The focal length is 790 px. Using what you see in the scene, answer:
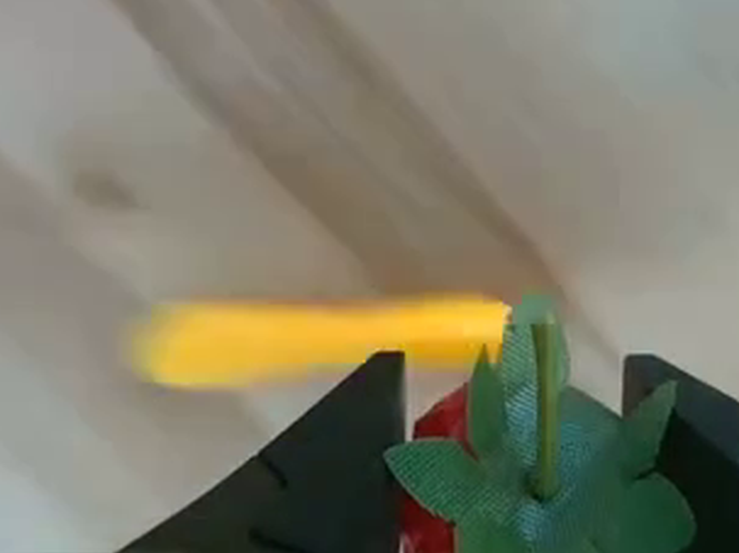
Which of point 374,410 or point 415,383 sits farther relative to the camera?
point 415,383

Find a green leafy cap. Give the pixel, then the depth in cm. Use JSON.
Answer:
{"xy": [513, 512], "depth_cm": 8.5}

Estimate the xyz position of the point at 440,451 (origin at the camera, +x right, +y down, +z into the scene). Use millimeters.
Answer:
(8, 19, 88)

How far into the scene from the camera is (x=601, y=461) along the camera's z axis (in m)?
0.086

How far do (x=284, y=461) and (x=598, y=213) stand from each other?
0.247 feet

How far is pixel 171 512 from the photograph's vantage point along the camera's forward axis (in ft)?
0.521

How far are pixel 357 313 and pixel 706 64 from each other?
6.9 cm

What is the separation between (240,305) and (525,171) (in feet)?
0.177

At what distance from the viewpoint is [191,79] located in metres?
0.128

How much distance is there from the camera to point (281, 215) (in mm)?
134

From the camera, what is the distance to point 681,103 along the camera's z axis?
0.120 m

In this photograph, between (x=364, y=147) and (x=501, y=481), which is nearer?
(x=501, y=481)

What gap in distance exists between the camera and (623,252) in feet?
0.426

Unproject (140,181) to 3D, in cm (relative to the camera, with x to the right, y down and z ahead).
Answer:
(-3.7, -1.6, 13.5)

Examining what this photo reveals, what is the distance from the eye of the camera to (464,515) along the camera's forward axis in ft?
0.279

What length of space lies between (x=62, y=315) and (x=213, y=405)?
0.100 ft

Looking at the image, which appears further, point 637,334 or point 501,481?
point 637,334

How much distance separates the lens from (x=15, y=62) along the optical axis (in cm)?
13.0
